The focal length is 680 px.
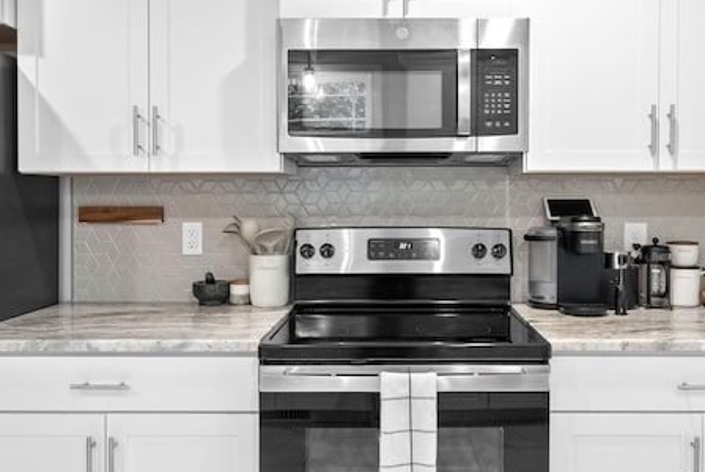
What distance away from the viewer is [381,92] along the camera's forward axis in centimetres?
213

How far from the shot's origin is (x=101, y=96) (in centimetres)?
226

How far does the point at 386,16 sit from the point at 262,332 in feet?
3.44

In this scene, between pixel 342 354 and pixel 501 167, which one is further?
pixel 501 167

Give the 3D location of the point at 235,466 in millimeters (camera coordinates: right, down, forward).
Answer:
(-318, 629, 1928)

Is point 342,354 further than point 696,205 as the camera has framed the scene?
No

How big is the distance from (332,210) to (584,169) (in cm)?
93

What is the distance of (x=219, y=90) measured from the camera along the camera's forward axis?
88.1 inches

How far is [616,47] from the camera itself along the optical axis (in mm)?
2142

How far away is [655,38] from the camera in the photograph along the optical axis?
2129mm

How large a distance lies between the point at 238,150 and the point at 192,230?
499 mm

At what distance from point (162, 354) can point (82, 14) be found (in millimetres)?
1138

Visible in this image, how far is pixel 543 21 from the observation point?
215 cm

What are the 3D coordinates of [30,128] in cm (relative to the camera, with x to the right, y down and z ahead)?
(-104, -35, 227)

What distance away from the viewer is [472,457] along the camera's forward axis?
188 centimetres

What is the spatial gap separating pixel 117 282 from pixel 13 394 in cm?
72

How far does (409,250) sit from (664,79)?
1.04 metres

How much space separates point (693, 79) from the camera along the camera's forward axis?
83.9 inches

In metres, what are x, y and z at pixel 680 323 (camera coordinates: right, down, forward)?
(1.02, 0.27, 2.07)

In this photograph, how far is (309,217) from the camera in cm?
258
